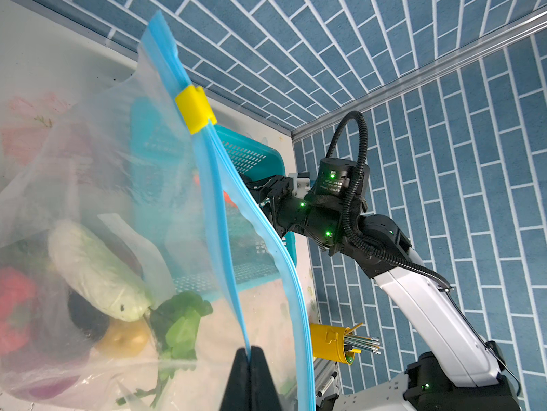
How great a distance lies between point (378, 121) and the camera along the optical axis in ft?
2.573

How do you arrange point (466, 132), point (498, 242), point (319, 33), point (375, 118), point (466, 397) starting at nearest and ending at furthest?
point (466, 397), point (319, 33), point (498, 242), point (466, 132), point (375, 118)

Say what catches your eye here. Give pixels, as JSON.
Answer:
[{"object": "yellow slider", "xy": [194, 108]}, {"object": "clear zip-top bag", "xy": [88, 199]}, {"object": "yellow potato", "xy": [123, 338]}]

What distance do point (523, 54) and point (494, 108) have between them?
108 millimetres

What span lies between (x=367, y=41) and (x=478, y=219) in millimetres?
495

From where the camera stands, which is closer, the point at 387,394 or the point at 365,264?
the point at 365,264

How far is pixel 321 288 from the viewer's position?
0.869m

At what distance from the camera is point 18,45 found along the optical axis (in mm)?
277

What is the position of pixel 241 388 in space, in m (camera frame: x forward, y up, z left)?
(0.066, -0.053, 0.010)

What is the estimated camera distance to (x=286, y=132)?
2.844ft

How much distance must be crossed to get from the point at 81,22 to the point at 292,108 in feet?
1.748

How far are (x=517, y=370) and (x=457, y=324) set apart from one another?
50.9 cm

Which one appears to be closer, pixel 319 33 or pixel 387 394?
pixel 387 394

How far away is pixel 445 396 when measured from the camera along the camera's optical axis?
1.076 feet

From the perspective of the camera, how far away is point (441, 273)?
68.7 cm

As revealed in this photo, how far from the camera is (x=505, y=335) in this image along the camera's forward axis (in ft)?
2.026

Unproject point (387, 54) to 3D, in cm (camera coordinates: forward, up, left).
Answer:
(61.4, 33.2, -26.6)

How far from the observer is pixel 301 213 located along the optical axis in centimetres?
38.5
